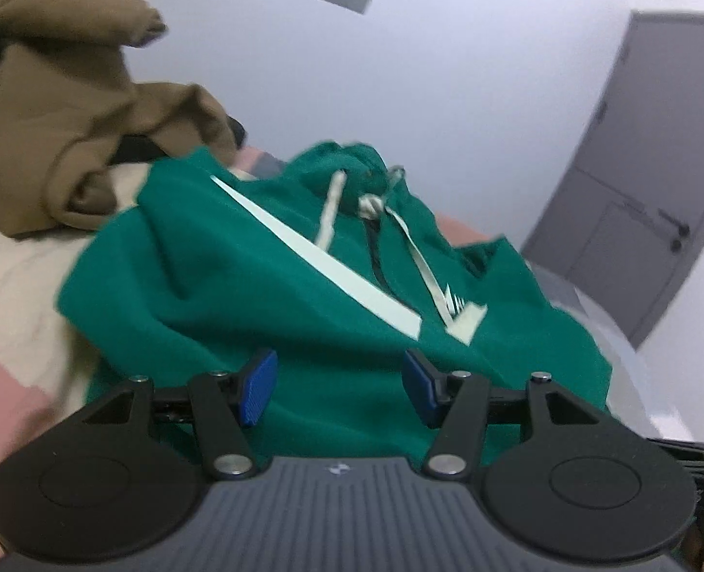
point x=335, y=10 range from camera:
132.6 cm
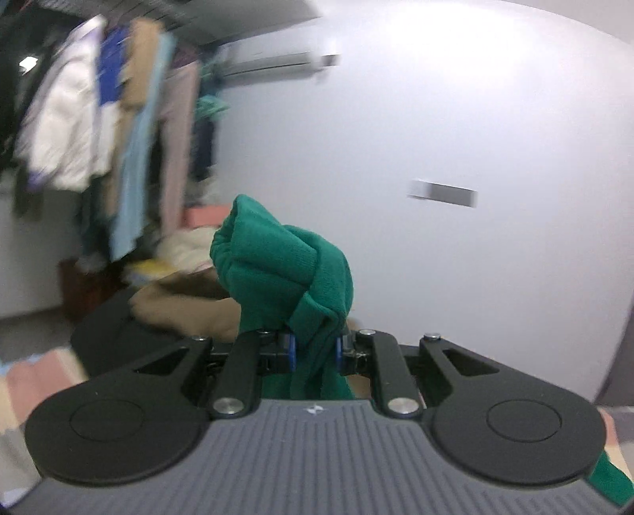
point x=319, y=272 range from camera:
11.6 cm
